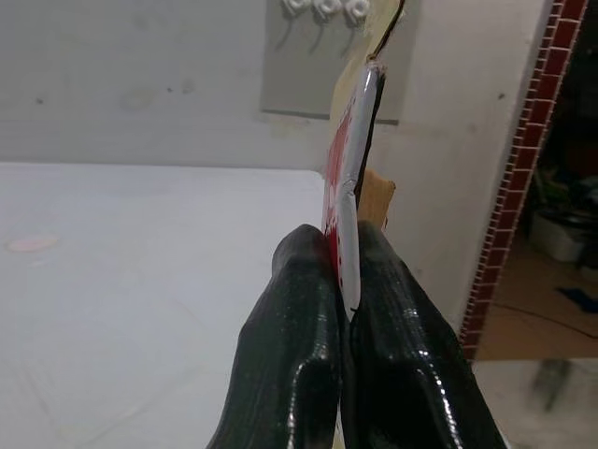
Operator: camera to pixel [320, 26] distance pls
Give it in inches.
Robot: About 27.9 in.
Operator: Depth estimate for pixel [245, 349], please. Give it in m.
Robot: 0.060 m, roughly.
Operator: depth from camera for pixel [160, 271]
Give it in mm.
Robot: Pixel [160, 271] sits about 362 mm away.
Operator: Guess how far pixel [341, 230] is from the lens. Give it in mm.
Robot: I'd estimate 68 mm.
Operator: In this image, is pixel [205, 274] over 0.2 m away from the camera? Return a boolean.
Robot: true
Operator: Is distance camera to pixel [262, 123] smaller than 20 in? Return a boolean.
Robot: false
